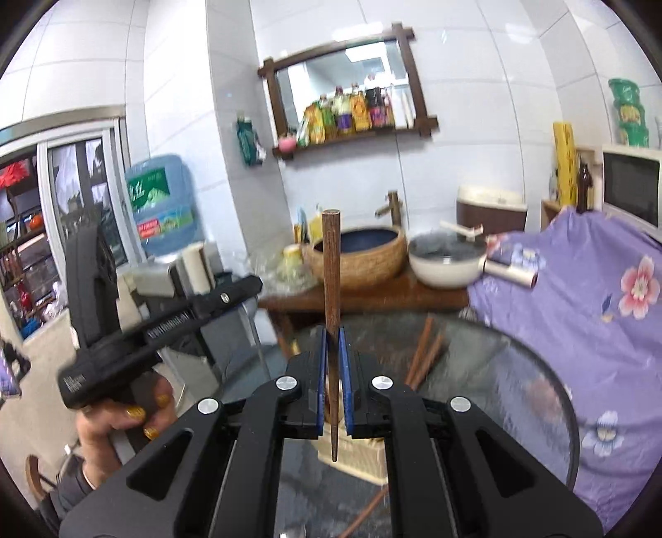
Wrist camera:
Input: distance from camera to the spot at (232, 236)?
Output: 972 mm.
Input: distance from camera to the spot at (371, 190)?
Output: 1132 mm.
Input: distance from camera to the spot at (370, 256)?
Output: 815 mm.
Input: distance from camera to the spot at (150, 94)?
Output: 811 mm.
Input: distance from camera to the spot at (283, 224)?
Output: 1245 mm.
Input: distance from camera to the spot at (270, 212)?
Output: 1142 mm.
